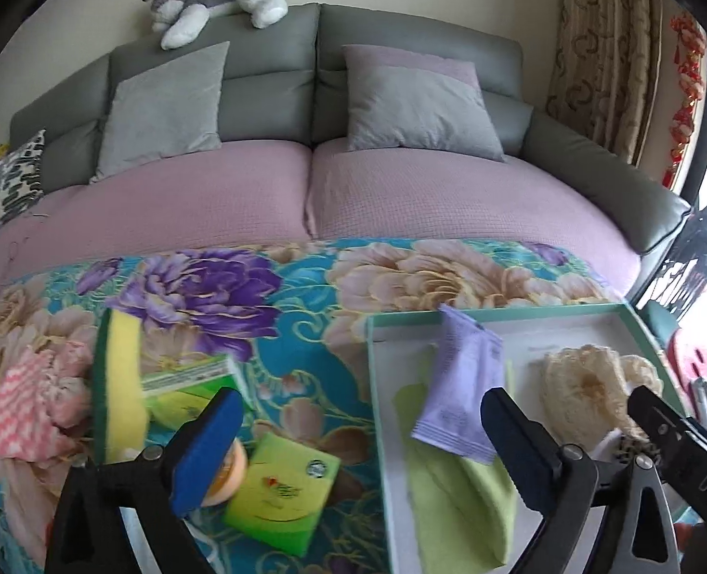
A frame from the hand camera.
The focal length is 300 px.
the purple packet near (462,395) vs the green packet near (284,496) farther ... purple packet
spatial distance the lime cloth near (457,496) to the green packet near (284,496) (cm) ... 10.1
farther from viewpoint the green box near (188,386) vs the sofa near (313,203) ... sofa
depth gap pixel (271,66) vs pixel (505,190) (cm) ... 19.7
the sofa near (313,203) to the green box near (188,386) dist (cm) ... 39.0
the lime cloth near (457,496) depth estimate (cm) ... 13.6
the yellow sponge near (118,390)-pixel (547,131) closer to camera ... yellow sponge near (118,390)
